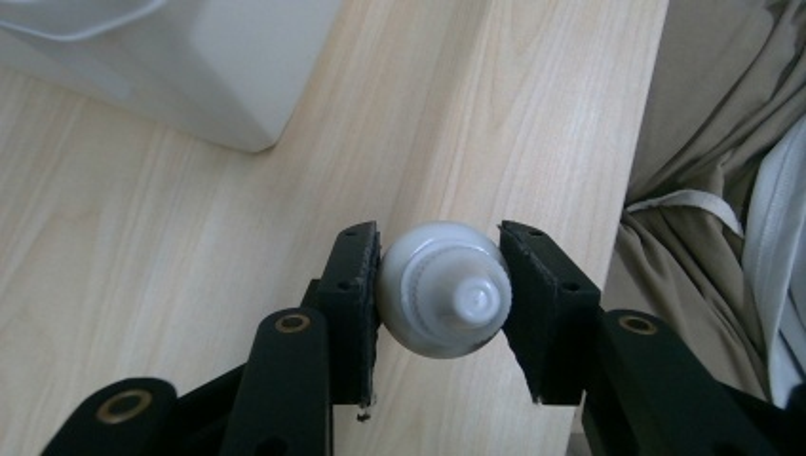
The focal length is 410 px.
1. What's the small white bottle's width in m? Reply in plain English.
To grasp the small white bottle, the gripper must open about 0.028 metres.
2. The small white bottle and the bin: which of them is farther from the lens? Reply in plain English.
When the small white bottle and the bin are compared by camera distance, the farther is the bin.
3. How far off is the small white bottle near (441, 308) from the bin near (191, 65) in m? Reply in plain English.
Measured in 3D, the distance from the bin to the small white bottle is 0.093 metres.
